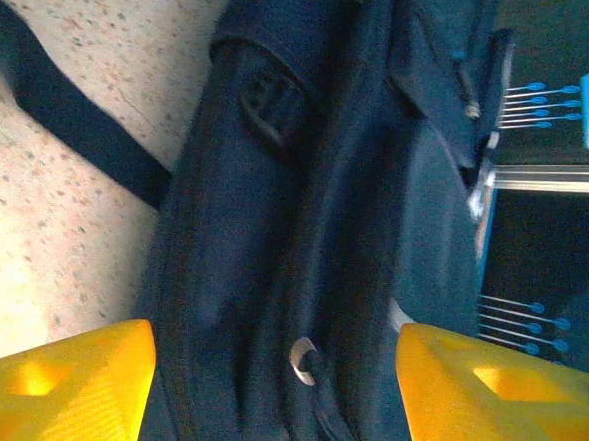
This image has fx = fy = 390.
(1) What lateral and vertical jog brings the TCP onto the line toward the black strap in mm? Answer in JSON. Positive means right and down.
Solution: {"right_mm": -97, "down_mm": -31}
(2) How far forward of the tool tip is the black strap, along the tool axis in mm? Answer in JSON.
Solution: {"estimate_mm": 94}
